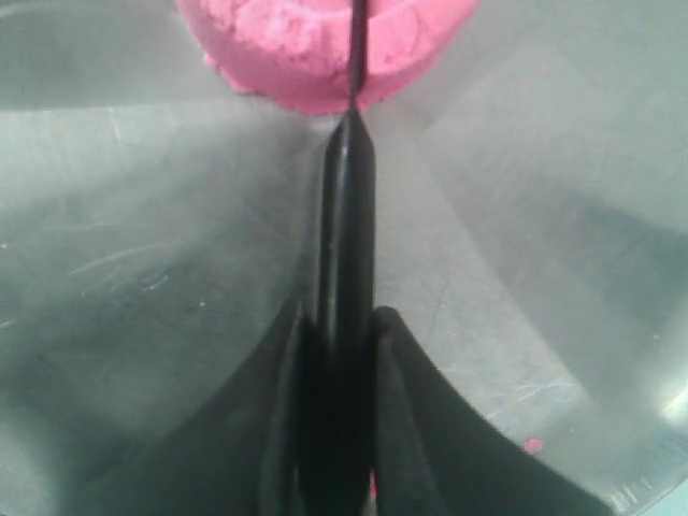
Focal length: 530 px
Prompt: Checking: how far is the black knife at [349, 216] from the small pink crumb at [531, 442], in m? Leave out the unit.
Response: 0.084

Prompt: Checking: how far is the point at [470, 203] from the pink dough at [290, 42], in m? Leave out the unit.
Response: 0.061

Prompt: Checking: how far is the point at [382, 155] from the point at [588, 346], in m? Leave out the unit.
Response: 0.076

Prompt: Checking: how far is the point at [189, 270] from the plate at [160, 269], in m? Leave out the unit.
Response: 0.006

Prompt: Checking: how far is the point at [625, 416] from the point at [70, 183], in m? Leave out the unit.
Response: 0.152

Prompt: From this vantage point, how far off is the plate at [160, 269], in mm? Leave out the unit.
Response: 124

